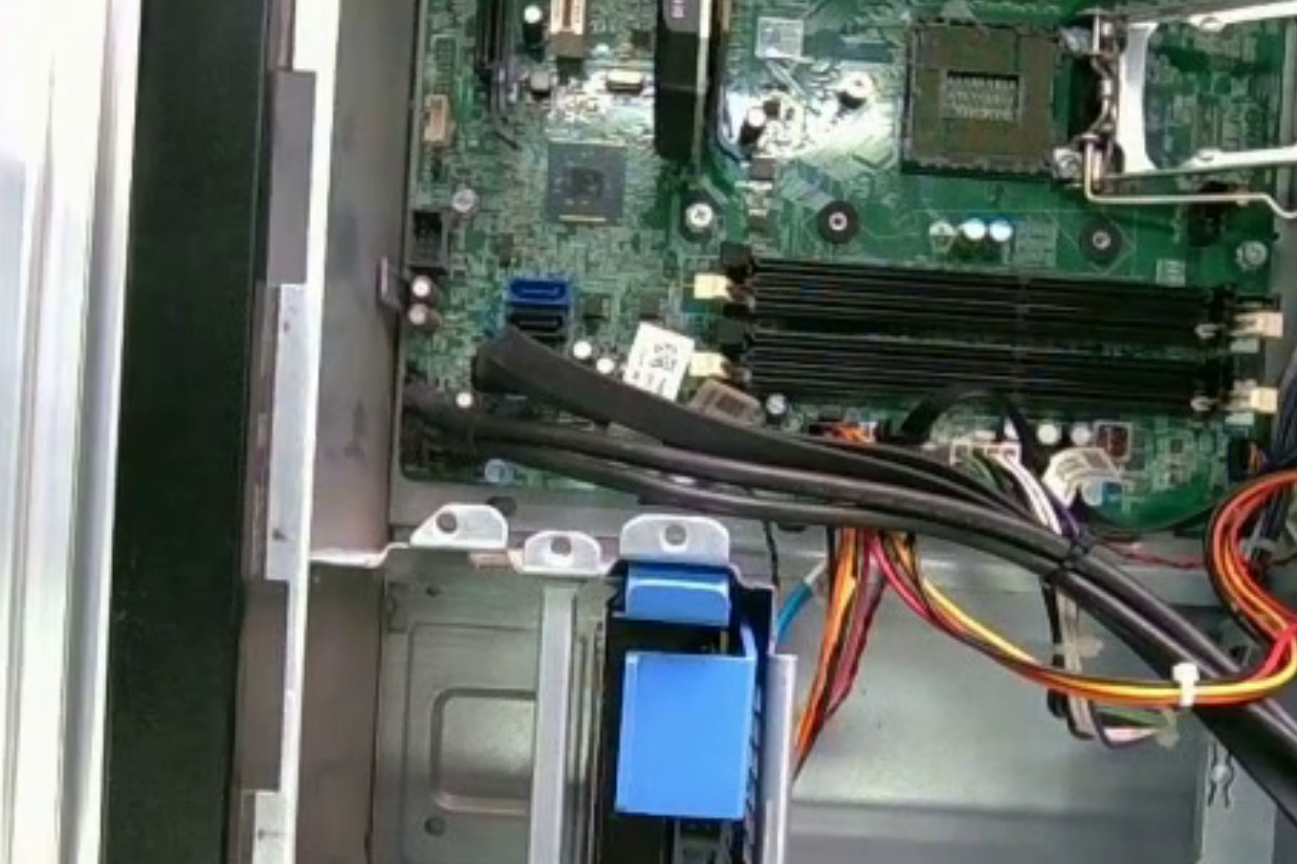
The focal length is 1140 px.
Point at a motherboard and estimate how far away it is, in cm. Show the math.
Position in the image: (750, 150)
Endpoints: (414, 153), (1267, 207)
Size in the image = sqrt((1267 - 414)^2 + (207 - 153)^2) = 855 px
Physical size: about 24.1 cm
Depth = focal length * physical size / size in the image = 1140 * 24.1 / 855 = 32.1 cm
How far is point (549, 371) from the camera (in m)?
0.256
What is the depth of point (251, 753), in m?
0.169
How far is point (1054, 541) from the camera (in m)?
0.259
